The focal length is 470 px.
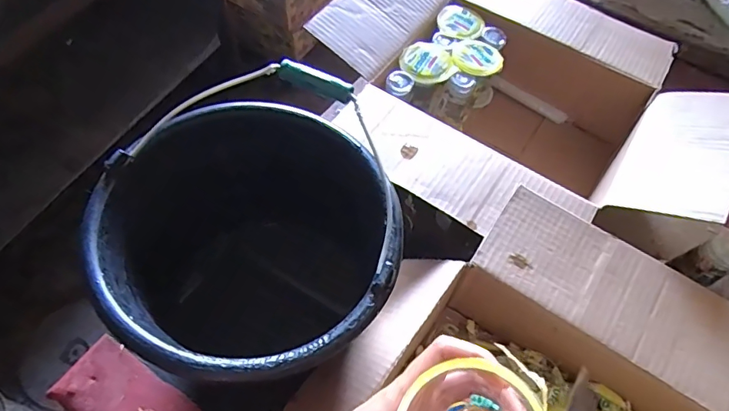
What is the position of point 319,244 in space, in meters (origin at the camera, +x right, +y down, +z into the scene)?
(-0.060, 0.052, 0.626)

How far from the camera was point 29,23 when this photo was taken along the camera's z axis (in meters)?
0.959

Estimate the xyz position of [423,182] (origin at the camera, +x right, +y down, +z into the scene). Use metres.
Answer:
(0.069, -0.027, 0.557)

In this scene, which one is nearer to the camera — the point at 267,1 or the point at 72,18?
the point at 72,18

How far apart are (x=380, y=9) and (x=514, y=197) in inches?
13.83

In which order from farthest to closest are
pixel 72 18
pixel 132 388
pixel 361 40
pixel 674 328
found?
pixel 72 18 → pixel 361 40 → pixel 132 388 → pixel 674 328

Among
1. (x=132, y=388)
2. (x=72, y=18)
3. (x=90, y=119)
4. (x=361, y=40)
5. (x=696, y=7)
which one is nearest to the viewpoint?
(x=132, y=388)

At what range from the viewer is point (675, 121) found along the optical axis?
61.2 centimetres

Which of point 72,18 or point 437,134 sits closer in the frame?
point 437,134

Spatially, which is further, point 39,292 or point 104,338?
point 39,292

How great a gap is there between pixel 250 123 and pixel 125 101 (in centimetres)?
96.4

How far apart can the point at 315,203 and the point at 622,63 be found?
49.1 cm

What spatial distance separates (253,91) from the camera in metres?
0.480

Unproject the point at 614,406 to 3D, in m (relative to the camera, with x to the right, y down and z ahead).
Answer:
(0.267, 0.214, 0.503)

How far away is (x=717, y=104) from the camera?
0.599 metres

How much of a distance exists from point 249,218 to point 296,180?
73 millimetres

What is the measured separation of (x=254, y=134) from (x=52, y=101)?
87.0 cm

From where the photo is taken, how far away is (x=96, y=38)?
3.674 feet

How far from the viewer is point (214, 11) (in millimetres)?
1392

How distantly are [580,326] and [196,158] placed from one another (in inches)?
16.94

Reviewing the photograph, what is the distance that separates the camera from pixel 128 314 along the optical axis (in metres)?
0.382

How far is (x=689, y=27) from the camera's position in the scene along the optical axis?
88.7 cm

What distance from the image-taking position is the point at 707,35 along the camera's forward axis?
2.868 ft
